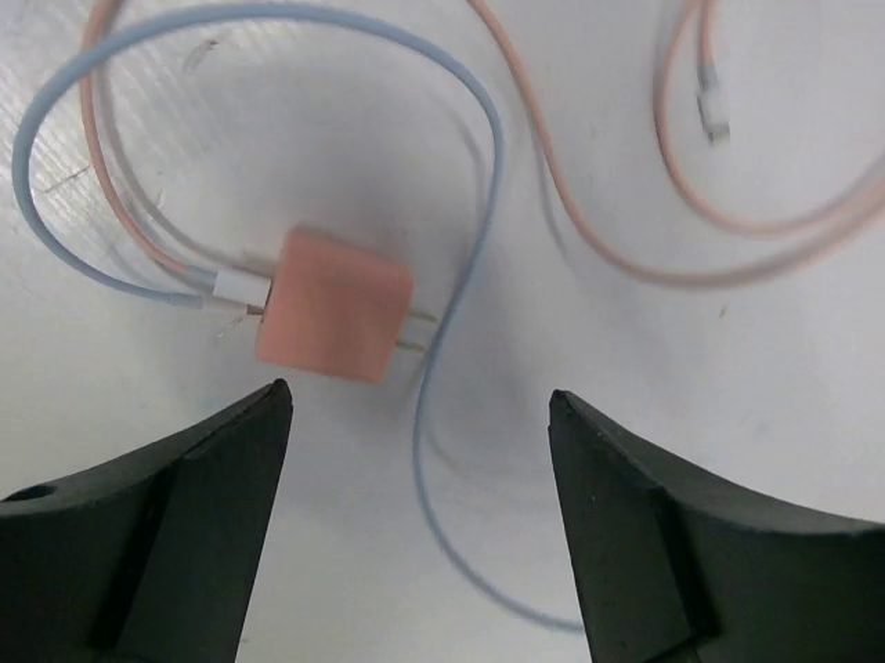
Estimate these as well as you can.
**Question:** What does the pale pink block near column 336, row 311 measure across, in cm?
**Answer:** ~4.2 cm

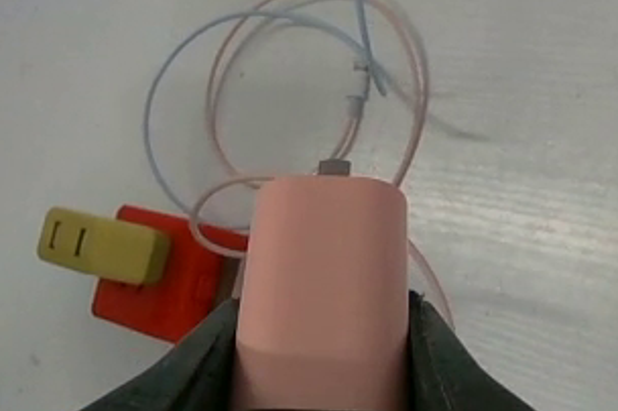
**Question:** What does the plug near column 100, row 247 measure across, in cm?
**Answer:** ~2.6 cm

